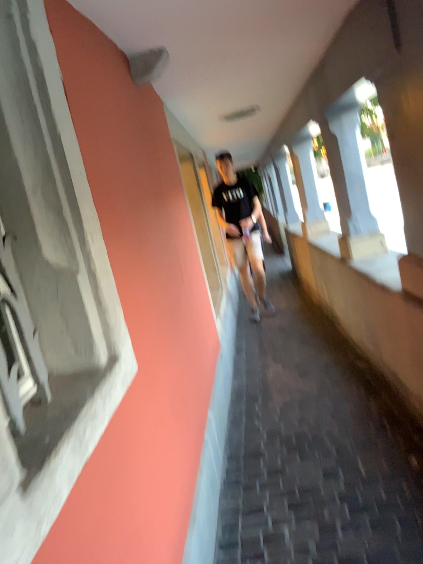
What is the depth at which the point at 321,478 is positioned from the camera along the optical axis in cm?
221

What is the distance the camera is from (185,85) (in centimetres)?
294

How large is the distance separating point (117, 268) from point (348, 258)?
2.51m

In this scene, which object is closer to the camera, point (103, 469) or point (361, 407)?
point (103, 469)

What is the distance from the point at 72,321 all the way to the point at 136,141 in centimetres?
106

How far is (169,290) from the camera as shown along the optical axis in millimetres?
2191

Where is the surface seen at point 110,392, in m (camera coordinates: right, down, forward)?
(-0.26, 0.30, 1.22)

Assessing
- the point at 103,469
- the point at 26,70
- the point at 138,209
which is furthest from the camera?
the point at 138,209

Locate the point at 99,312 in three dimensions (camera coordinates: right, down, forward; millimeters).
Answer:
(-310, 103, 1314)

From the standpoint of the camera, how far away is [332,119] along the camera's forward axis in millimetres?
3559

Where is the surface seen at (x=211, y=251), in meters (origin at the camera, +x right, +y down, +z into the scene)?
(0.01, -0.25, 4.69)

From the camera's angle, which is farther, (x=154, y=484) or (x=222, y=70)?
(x=222, y=70)

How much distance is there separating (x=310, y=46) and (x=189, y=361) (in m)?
1.89

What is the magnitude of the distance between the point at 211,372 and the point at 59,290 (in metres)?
1.81

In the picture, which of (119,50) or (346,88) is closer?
(119,50)

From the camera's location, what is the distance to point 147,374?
5.18 ft

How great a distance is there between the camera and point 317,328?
4473 millimetres

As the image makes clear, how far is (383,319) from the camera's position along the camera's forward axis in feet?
9.20

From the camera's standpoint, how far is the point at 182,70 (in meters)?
2.62

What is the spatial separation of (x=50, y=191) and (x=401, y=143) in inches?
64.3

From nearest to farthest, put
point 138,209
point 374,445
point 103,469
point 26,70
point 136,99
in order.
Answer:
point 103,469
point 26,70
point 138,209
point 136,99
point 374,445

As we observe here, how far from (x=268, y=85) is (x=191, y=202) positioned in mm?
1310

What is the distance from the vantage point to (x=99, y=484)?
3.41ft
